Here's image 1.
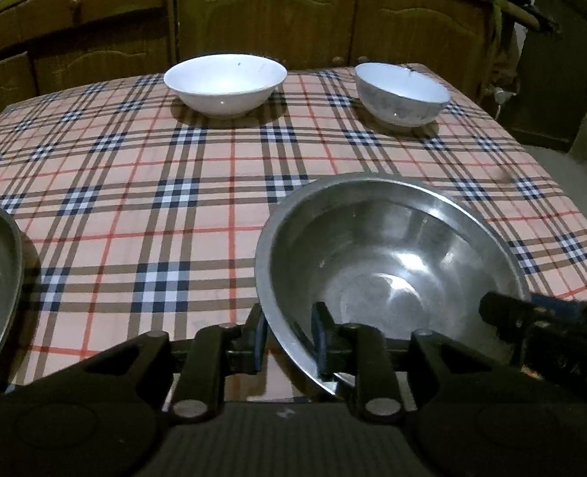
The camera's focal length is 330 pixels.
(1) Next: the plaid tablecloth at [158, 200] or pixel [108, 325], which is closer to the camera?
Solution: pixel [108, 325]
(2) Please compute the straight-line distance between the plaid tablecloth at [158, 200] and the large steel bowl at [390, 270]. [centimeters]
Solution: 19.8cm
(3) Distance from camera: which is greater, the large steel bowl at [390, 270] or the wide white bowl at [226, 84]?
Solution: the wide white bowl
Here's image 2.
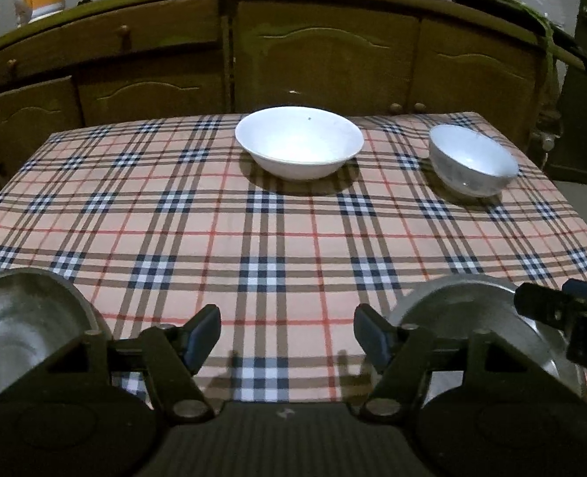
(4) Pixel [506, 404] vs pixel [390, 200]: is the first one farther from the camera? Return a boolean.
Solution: false
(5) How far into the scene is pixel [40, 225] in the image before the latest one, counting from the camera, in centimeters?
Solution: 23.6cm
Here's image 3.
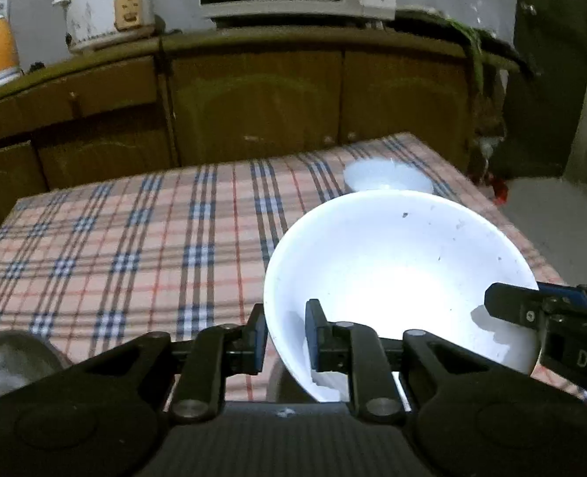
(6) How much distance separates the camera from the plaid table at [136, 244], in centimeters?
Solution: 41.5cm
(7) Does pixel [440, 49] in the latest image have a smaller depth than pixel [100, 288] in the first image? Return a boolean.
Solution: false
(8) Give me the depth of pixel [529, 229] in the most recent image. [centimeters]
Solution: 120.8cm
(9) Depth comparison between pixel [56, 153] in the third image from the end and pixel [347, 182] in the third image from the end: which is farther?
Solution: pixel [56, 153] in the third image from the end
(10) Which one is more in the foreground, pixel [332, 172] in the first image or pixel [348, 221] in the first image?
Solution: pixel [348, 221] in the first image
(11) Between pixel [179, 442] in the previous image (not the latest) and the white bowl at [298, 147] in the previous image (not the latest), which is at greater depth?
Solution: the white bowl at [298, 147] in the previous image (not the latest)
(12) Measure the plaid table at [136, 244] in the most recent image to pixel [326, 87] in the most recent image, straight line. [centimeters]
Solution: 50.9cm
